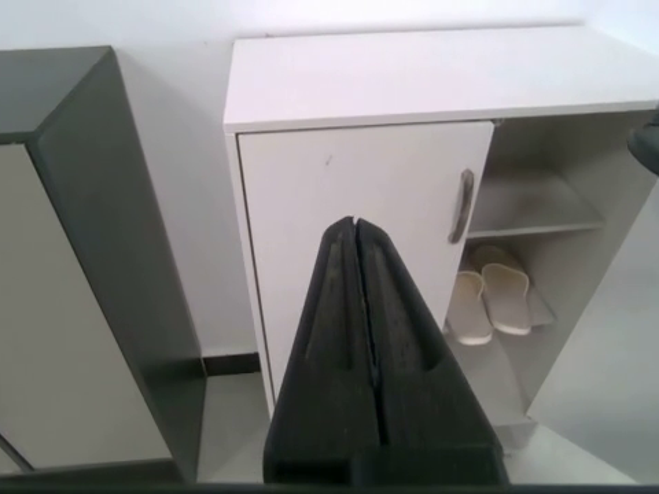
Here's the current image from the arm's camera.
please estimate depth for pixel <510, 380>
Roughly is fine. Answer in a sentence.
It's about 84 cm away.
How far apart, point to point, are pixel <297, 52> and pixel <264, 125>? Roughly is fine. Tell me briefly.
roughly 18 cm
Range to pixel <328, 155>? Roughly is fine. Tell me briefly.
Depth: 41 cm.
